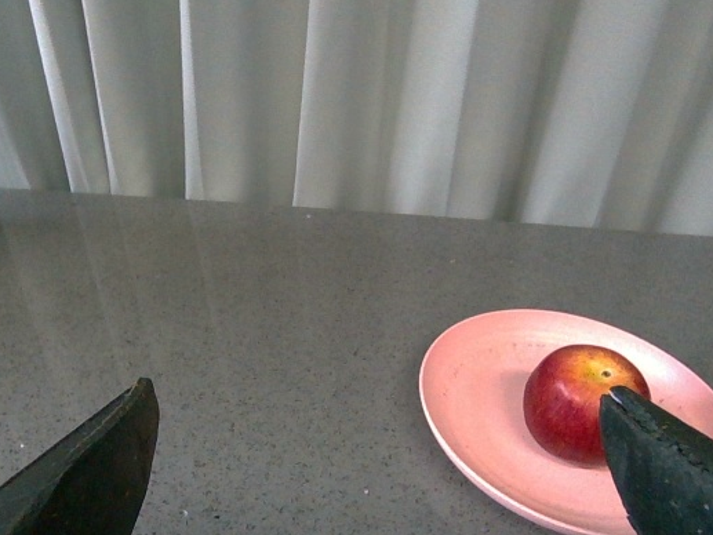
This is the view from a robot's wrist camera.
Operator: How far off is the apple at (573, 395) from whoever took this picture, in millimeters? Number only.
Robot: 362
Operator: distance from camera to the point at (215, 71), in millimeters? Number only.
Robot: 652
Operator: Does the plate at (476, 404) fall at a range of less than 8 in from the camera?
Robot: nope
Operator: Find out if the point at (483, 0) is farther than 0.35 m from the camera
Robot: yep
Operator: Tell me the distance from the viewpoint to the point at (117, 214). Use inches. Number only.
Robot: 28.5
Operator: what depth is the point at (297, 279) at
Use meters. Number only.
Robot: 0.593
